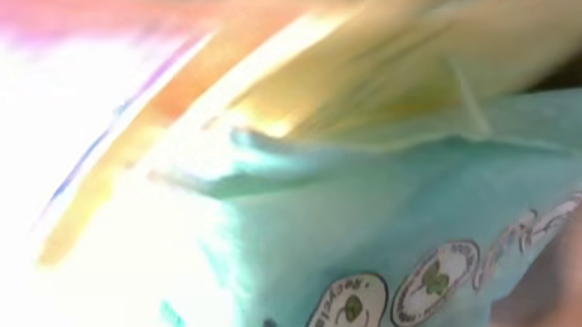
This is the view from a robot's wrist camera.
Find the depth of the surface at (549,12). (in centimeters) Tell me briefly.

Somewhere near 7.0 centimetres.

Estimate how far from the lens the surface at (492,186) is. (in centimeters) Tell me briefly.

Its depth is about 7.4 centimetres.

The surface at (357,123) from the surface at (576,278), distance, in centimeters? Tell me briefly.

They're about 6.9 centimetres apart.

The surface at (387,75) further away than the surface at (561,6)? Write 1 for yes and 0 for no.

1

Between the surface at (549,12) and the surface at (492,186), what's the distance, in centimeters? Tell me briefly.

Roughly 2.8 centimetres.

